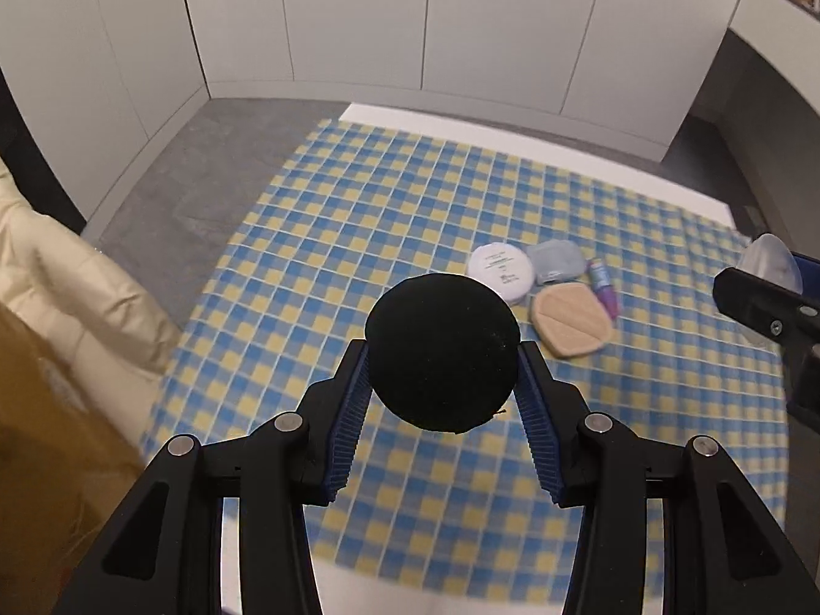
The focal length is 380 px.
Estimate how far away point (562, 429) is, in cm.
7.4
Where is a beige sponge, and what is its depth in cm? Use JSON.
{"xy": [572, 321], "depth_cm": 27.8}
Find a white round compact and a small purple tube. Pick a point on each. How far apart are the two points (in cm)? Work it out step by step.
White round compact: pixel (500, 263), depth: about 30.7 cm
Small purple tube: pixel (604, 288), depth: about 30.1 cm
Difference across the image: about 9.4 cm
Depth difference = 30.7 - 30.1 = 0.6 cm
Total distance = sqrt(difference across the image^2 + depth difference^2) = sqrt(9.4^2 + 0.6^2) = 9.4 cm
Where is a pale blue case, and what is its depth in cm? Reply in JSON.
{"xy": [556, 260], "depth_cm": 31.8}
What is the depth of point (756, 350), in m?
0.288
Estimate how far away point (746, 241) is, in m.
0.380
